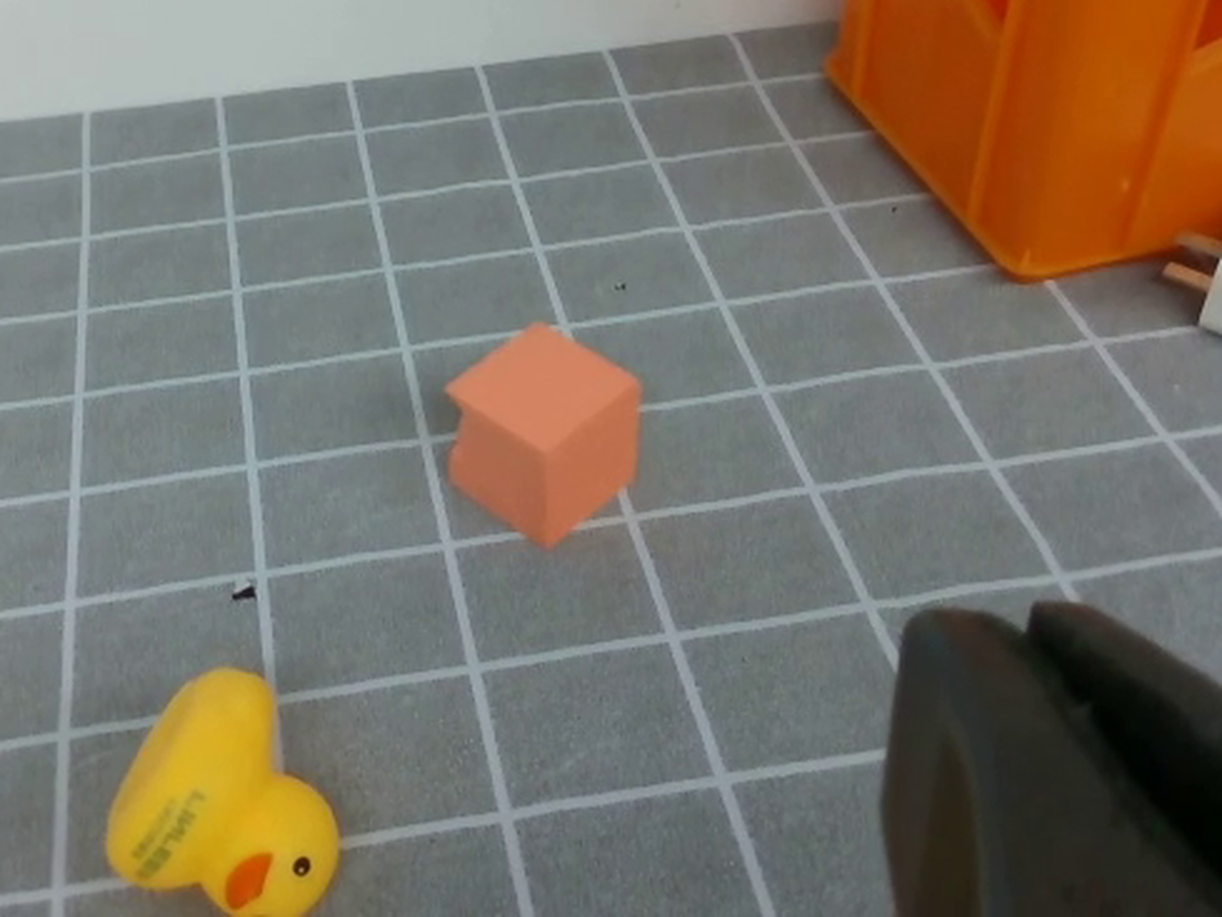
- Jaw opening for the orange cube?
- 5.4 cm.
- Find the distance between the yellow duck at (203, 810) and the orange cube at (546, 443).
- 12.3 cm.
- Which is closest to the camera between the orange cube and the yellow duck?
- The yellow duck.
